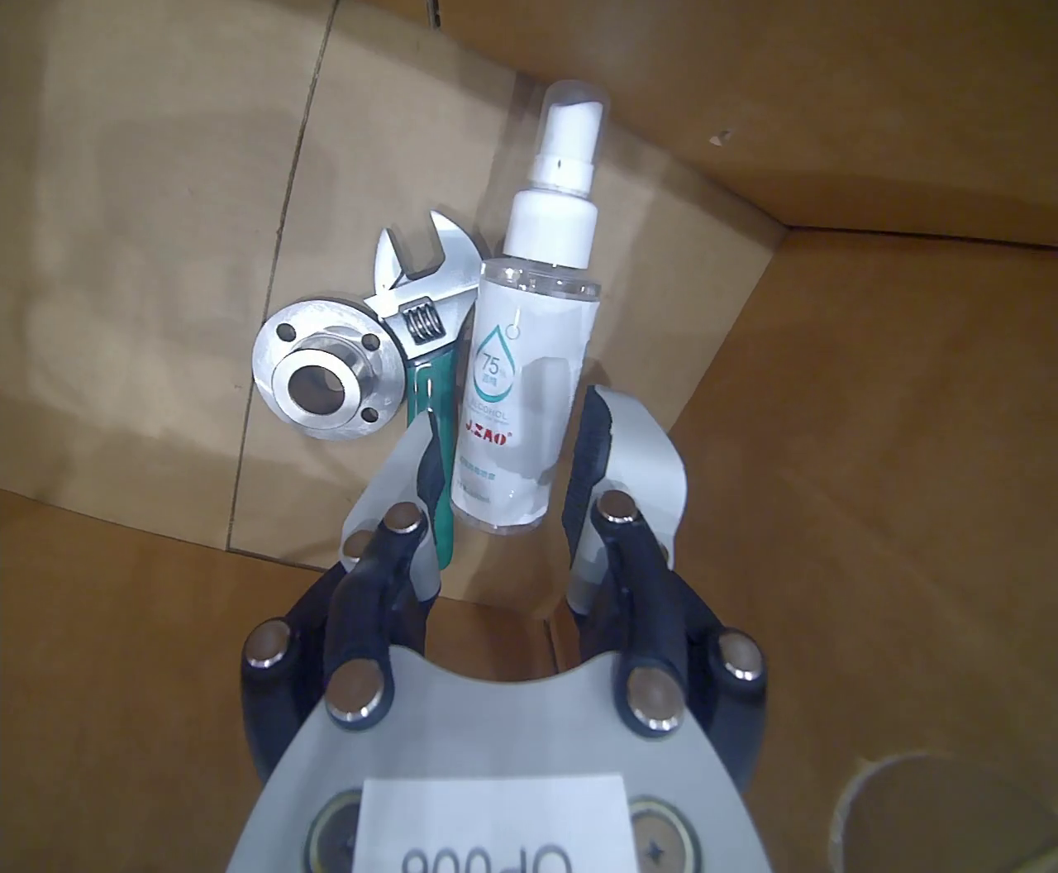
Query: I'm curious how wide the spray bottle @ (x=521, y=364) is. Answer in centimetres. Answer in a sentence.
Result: In reality, the spray bottle @ (x=521, y=364) is 3.7 centimetres wide.
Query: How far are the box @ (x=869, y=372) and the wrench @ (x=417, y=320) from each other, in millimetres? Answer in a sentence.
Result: The real-world distance between the box @ (x=869, y=372) and the wrench @ (x=417, y=320) is approximately 146 millimetres.
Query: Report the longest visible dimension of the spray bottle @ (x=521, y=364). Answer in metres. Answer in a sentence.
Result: The longest measurement of the spray bottle @ (x=521, y=364) is around 0.145 metres.
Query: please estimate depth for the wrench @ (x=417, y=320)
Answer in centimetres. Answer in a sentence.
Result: The z-distance from the camera to the wrench @ (x=417, y=320) is 14.6 centimetres.
